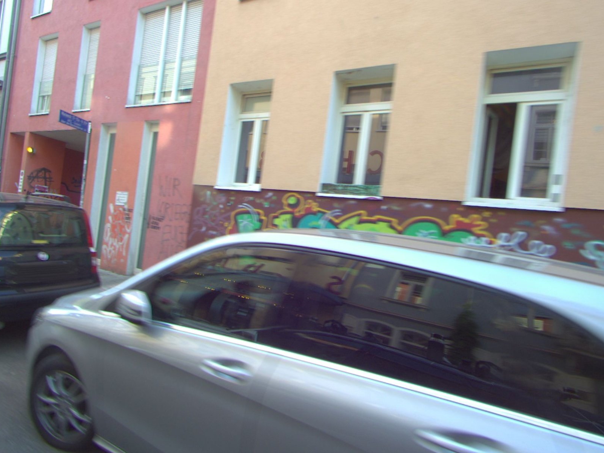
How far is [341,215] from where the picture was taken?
5454 mm

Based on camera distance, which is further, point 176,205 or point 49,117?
point 49,117

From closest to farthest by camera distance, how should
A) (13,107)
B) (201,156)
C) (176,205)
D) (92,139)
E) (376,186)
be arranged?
(376,186) → (201,156) → (176,205) → (92,139) → (13,107)

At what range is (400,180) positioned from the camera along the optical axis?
5098mm

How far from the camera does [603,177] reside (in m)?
4.10

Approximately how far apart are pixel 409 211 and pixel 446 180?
0.59 metres

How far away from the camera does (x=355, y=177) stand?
226 inches

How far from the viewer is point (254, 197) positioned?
6208 mm

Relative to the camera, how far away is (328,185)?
222 inches

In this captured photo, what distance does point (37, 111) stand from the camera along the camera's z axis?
406 inches

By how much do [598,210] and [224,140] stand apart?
5390 millimetres

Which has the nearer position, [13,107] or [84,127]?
[84,127]

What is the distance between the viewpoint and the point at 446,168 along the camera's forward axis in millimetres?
4844

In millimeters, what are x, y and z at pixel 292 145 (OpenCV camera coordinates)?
(-158, -1229, 5930)

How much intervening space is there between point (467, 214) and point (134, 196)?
6.49 metres

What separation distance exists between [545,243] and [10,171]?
43.4 ft

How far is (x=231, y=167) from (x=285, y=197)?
1.58 metres

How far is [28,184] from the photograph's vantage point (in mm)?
10268

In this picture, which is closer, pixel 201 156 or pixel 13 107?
pixel 201 156

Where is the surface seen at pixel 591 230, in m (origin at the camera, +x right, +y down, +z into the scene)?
(3.10, 0.05, 4.12)

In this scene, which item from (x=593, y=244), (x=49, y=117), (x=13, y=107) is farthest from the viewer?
(x=13, y=107)

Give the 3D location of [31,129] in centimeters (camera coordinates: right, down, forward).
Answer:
(-750, -259, 1010)

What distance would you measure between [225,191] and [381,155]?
2.69m
